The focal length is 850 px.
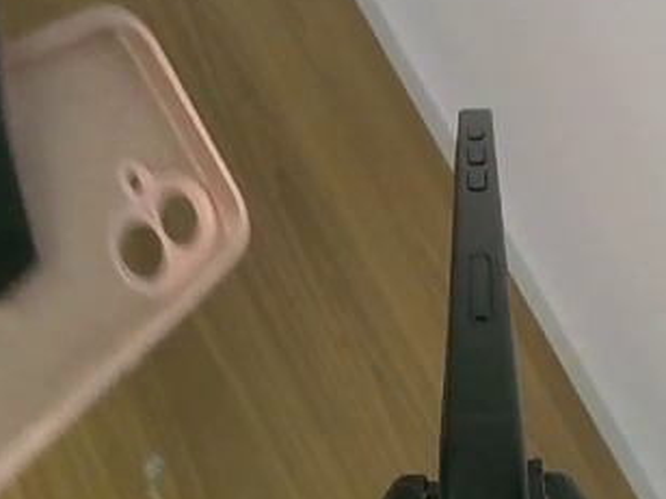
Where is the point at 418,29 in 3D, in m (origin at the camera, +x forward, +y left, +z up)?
(0.590, -0.060, 0.155)

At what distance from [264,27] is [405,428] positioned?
256mm

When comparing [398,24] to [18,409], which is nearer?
[18,409]

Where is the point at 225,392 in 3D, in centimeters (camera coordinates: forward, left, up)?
(40.1, 4.7, -6.5)

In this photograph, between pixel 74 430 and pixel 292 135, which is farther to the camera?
pixel 292 135

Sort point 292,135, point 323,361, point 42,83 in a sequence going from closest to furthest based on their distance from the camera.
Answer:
1. point 42,83
2. point 323,361
3. point 292,135

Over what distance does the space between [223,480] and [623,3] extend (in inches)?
13.02

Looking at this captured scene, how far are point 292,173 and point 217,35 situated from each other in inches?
3.74

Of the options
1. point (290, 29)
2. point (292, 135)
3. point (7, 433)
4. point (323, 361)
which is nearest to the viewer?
point (7, 433)

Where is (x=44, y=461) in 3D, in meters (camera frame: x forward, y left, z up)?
(0.352, 0.110, -0.082)

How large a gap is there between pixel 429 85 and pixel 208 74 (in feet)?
0.568

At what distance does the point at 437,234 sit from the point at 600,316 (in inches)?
4.72

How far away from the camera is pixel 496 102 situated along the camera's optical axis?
553 millimetres

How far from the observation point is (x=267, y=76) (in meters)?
0.507

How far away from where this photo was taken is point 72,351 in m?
0.201

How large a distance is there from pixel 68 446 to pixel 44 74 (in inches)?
7.59

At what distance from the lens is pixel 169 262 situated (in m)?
0.223

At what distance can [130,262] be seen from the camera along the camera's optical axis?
215 mm

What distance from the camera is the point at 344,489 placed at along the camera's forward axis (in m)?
0.406

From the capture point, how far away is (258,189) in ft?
1.529

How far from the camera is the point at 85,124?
0.215 meters

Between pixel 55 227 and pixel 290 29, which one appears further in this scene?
pixel 290 29

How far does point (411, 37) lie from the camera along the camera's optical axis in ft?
1.956
